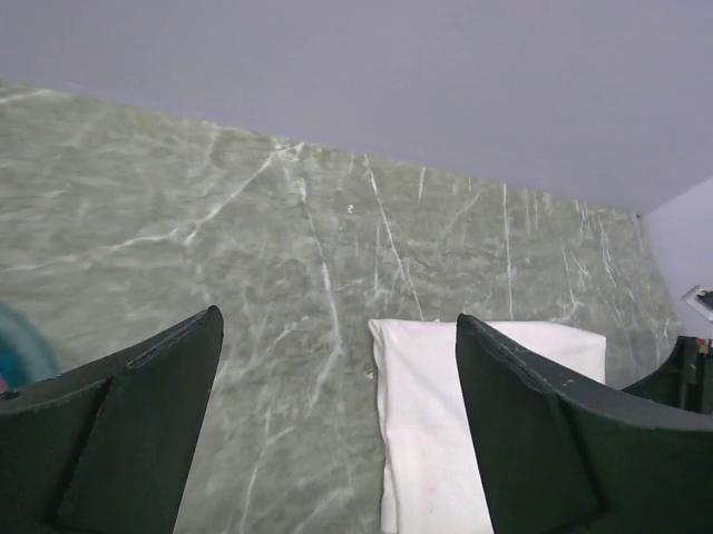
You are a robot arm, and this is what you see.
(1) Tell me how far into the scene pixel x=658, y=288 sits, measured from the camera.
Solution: 73.8 centimetres.
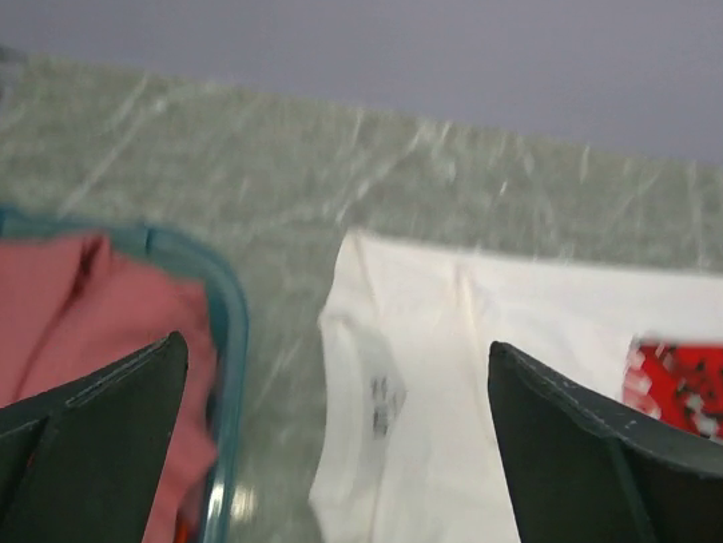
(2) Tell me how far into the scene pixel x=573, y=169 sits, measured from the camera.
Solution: 61.8 centimetres.
